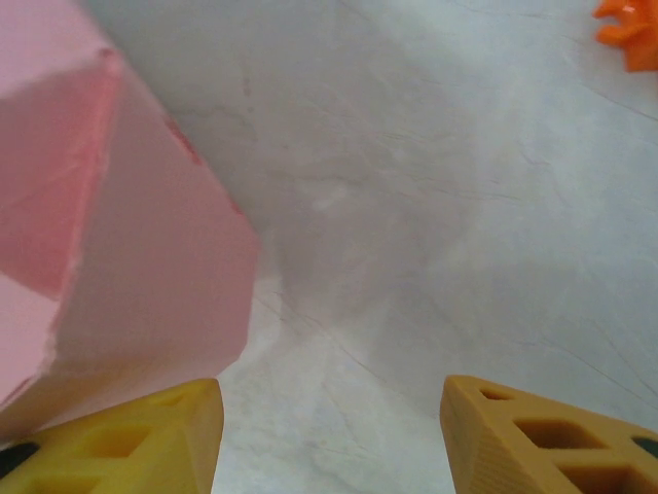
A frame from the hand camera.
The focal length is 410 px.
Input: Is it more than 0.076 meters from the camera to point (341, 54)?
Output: yes
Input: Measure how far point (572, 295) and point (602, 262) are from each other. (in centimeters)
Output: It comes to 1.7 centimeters.
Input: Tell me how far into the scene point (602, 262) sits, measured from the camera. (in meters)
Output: 0.152 meters or so.
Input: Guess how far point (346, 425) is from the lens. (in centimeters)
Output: Maybe 15.4 centimeters.
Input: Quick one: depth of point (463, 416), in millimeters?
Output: Point (463, 416) sits about 79 millimeters away.
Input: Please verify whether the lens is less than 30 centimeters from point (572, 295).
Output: yes
